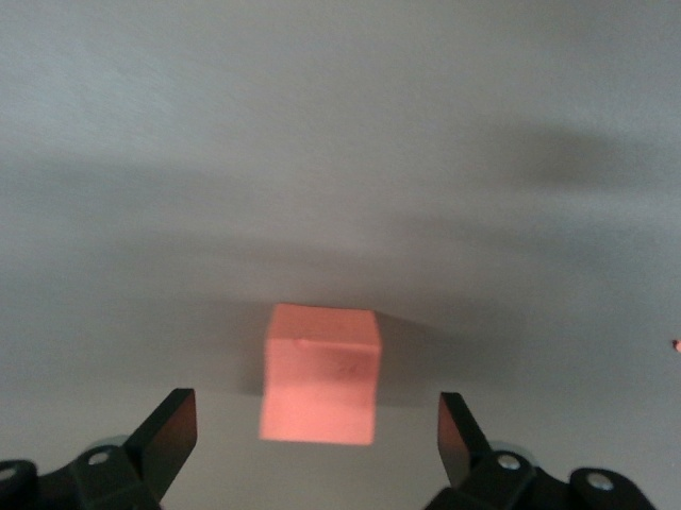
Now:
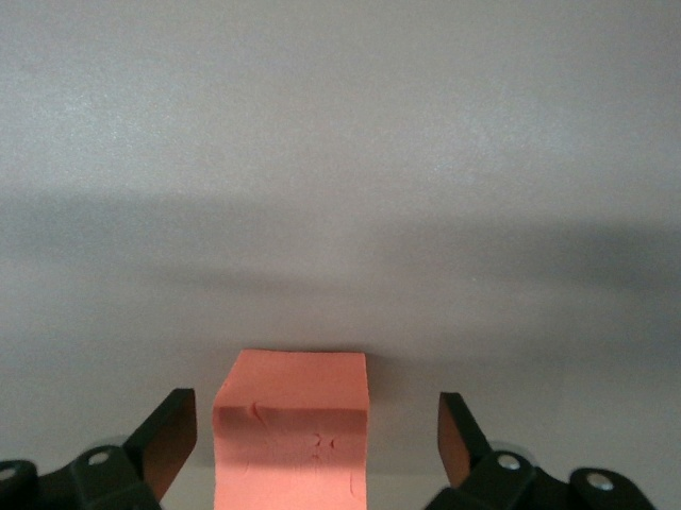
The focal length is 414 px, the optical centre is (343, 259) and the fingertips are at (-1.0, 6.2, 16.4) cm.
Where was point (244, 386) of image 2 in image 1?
[282, 329]
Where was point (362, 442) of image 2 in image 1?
[374, 372]
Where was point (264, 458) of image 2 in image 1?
[299, 379]
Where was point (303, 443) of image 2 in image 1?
[329, 369]
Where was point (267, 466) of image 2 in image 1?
[301, 385]
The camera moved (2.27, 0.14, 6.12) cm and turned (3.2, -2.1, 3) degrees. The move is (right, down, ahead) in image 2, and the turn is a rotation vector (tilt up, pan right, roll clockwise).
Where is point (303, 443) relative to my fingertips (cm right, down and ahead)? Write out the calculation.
Same point in image 1: (329, 369)
Lens distortion: small
Corrected for the turn = (329, 369) rotated by (-3.2, 2.1, -3) degrees = (351, 394)
Parallax in y = 394 − 443 = -49 px
Pixels from centre = 394 − 259 = 135 px
Depth = (focal length × move down − pixels from centre × move ahead) / parallax = (414 × 0.14 − 135 × 6.12) / (-49) = (57.96 − 826.2) / (-49) = -768.24 / (-49) = 15.7 cm
Right of the camera = (x − centre x) × depth / focal length = (303 − 343) × 15.7 / 414 = -1.5 cm
Down from the camera = (y − centre y) × depth / focal length = (443 − 259) × 15.7 / 414 = 7.0 cm
Offset = (right, down, depth) − fingertips = (-1.5, 7.0, 15.7) − (-1.0, 6.2, 16.4) = (-0.5, 0.8, -0.7) cm
If I closed now, would that point be between the fingertips? yes
